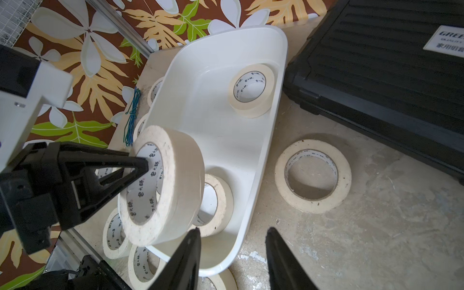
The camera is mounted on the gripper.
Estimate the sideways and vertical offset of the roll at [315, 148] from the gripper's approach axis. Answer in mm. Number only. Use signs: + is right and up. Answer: (+143, -43)
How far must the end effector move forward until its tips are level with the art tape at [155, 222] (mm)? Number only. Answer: 39
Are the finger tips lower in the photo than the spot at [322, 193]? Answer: yes
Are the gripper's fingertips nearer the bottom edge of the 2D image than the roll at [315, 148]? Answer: yes
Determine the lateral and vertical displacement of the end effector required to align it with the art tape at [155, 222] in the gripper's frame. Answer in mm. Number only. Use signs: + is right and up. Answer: (-69, -37)
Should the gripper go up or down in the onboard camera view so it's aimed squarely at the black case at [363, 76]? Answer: up
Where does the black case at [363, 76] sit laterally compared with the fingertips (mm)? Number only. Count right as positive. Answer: +198
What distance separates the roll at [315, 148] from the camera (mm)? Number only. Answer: 281
